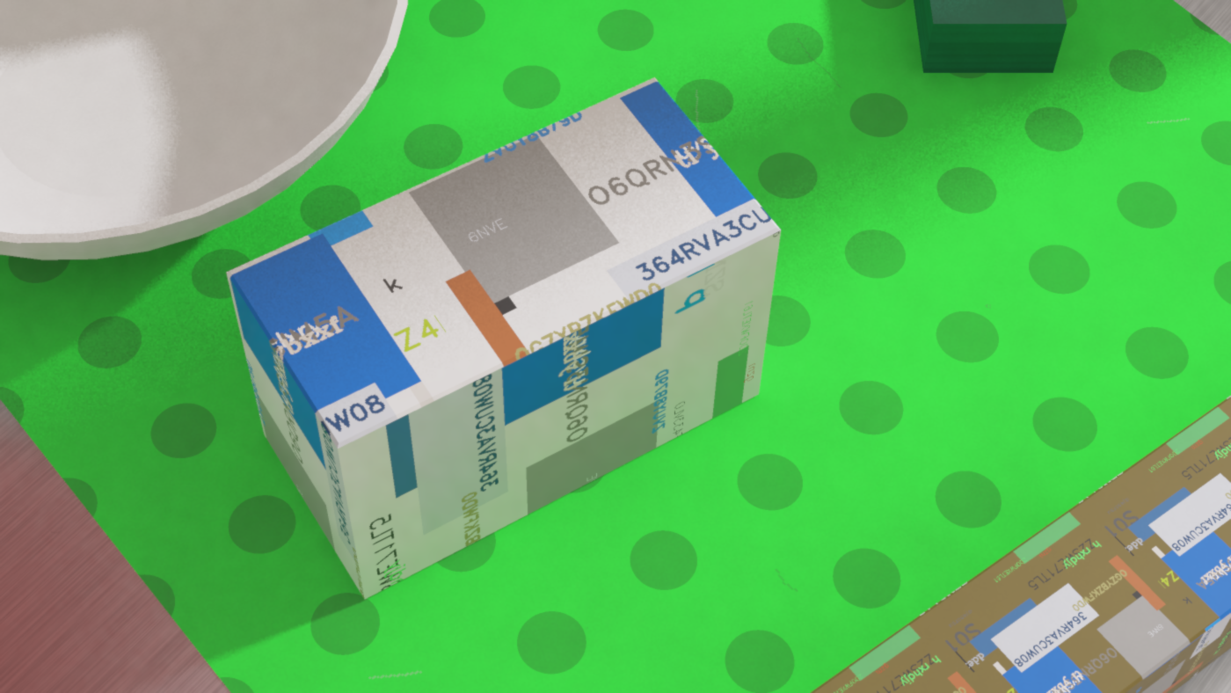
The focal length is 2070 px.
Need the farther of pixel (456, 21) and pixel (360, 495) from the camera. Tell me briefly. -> Pixel (456, 21).
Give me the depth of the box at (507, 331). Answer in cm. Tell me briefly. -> Looks like 50.5cm.
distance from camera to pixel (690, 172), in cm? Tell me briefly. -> Its depth is about 53.4cm.
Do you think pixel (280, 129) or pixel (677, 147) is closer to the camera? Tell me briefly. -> Going with pixel (677, 147).
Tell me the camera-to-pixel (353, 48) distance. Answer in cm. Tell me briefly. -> It's about 62.7cm away.
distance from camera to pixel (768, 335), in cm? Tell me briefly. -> 60.1cm from the camera.
